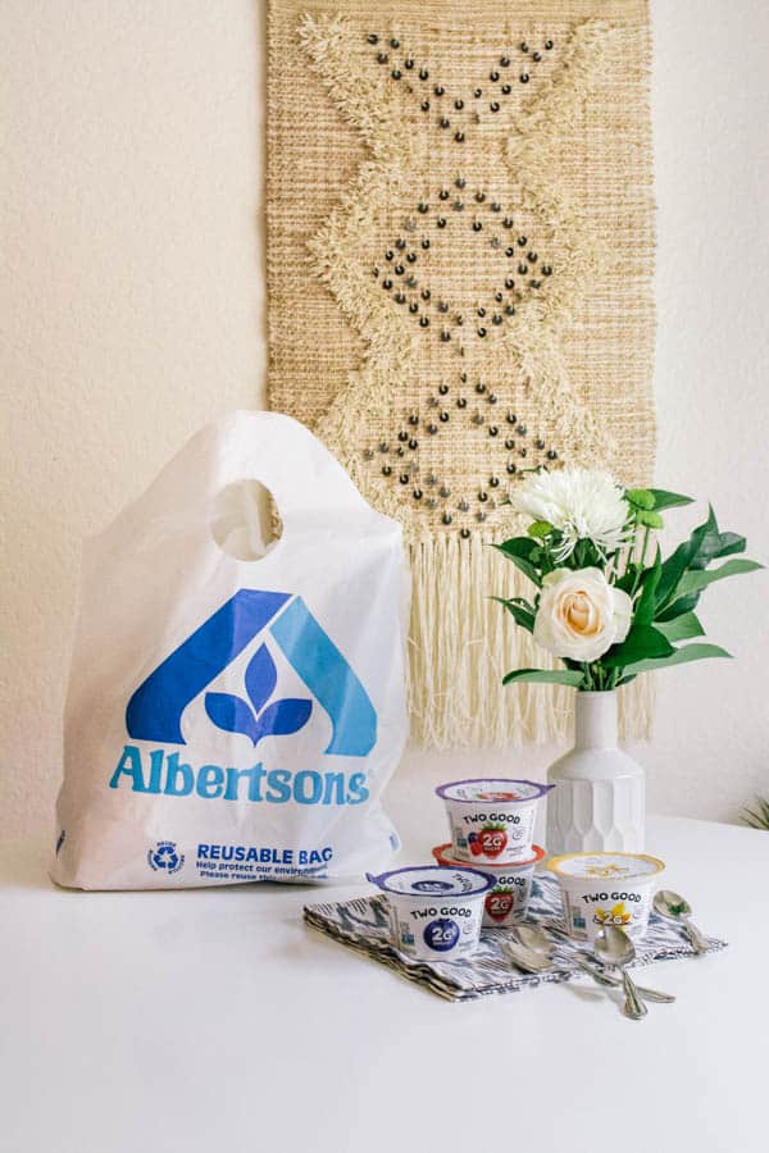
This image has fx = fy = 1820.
the blue and white packaging @ [236, 677] span across (metres):
0.3
the blue yogurt lid @ [433, 882] measured length (metres):
0.1
real length of the blue and white packaging @ [236, 677] (metres):
0.4
max dimension of the striped cloth napkin @ [488, 952] (metres):
0.3
camera range to the blue yogurt lid @ [433, 882] (metres):
1.3
